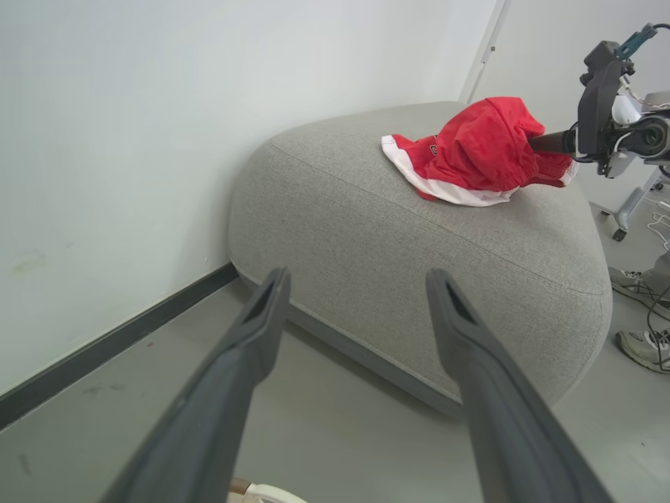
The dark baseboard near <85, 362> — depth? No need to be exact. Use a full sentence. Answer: The dark baseboard near <85, 362> has a depth from the camera of 49 cm.
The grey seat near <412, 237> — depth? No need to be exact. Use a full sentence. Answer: The grey seat near <412, 237> has a depth from the camera of 43 cm.
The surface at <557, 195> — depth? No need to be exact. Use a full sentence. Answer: The surface at <557, 195> has a depth from the camera of 54 cm.
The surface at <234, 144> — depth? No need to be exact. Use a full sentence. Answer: The surface at <234, 144> has a depth from the camera of 55 cm.
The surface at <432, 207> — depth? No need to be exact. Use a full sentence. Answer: The surface at <432, 207> has a depth from the camera of 44 cm.
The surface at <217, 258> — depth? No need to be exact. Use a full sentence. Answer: The surface at <217, 258> has a depth from the camera of 66 cm.
